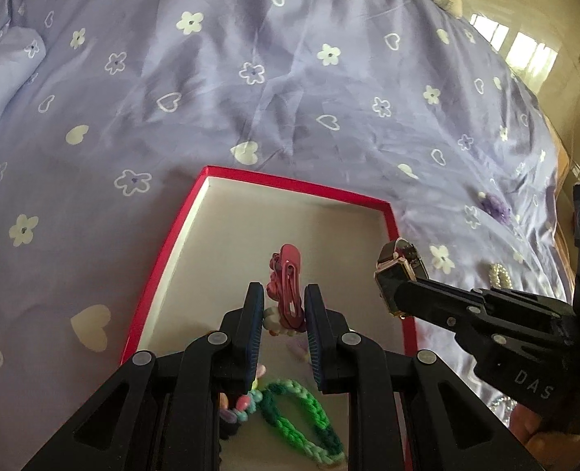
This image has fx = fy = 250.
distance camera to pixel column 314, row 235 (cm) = 25.5
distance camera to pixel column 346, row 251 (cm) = 25.1
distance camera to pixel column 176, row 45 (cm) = 27.9
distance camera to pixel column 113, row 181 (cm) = 21.7
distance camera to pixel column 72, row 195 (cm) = 19.1
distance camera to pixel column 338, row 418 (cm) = 15.0
